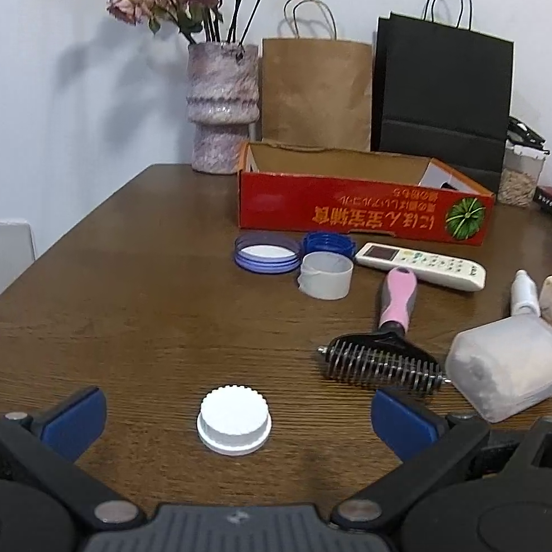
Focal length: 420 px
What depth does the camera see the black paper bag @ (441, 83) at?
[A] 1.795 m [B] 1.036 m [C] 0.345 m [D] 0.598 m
D
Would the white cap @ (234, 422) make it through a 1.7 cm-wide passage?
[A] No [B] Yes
A
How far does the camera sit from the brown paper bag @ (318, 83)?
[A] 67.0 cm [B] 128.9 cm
A
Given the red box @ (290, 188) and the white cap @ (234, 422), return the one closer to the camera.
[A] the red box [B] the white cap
B
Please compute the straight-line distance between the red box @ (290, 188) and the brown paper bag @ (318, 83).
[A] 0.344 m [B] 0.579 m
A
